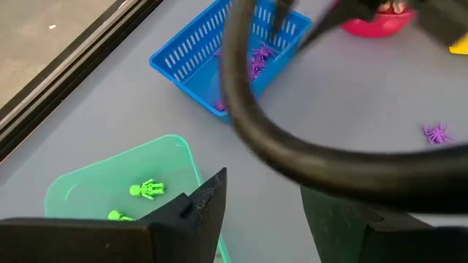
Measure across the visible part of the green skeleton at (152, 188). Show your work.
Physical size: about 3.5 cm
Endpoints: (132, 195), (164, 185)
Size in the image = sqrt((164 - 132)^2 + (195 - 185)^2) = 34 px
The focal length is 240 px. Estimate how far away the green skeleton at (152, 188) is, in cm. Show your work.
Distance from the camera = focal length * physical size / size in the image = 240 * 3.5 / 34 = 24.7 cm
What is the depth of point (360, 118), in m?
0.27
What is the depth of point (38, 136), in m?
0.29
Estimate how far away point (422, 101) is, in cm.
27.1
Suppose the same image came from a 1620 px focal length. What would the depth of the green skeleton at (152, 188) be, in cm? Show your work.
Distance from the camera = focal length * physical size / size in the image = 1620 * 3.5 / 34 = 166.8 cm
